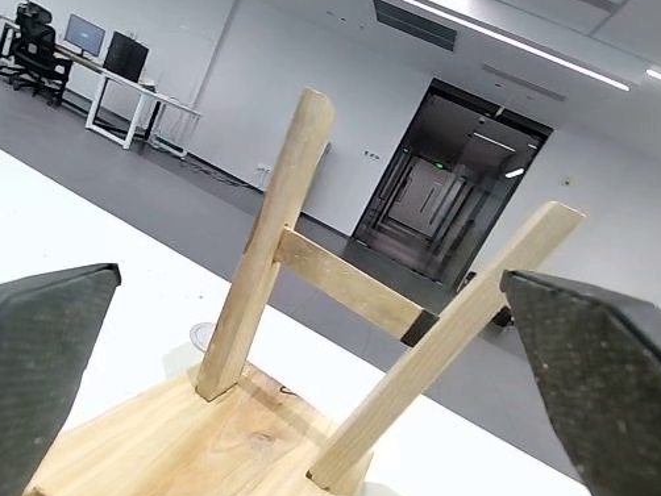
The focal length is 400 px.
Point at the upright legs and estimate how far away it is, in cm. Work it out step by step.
Pixel: (266, 248)
Edge pixels: (209, 400), (323, 94)
Apparent size = √((323 - 209)² + (400 - 94)²) = 327 px
Actual size ≈ 20.8 cm
Depth = focal length · actual size / apparent size = 400 · 20.8 / 327 = 25.4 cm
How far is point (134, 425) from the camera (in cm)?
21.5
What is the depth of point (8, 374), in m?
0.061
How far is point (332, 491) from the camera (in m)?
0.238
